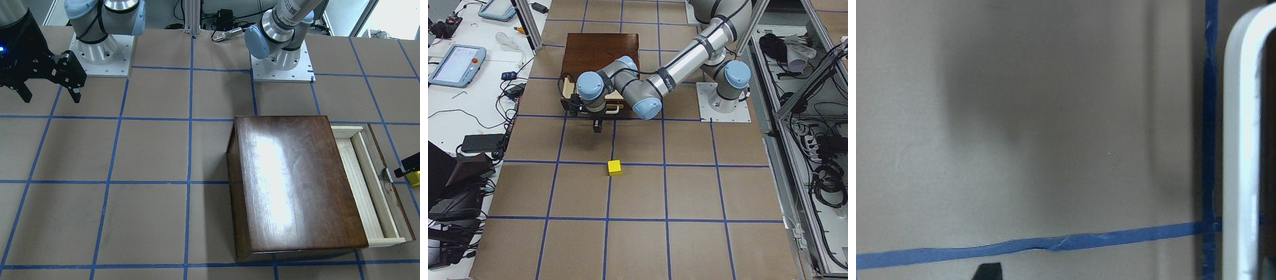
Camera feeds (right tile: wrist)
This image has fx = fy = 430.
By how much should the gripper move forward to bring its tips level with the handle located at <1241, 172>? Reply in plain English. Something like 35 mm.
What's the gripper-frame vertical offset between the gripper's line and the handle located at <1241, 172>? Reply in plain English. The handle located at <1241, 172> is 29 mm up.
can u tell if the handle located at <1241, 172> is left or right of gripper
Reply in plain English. Right, I think.
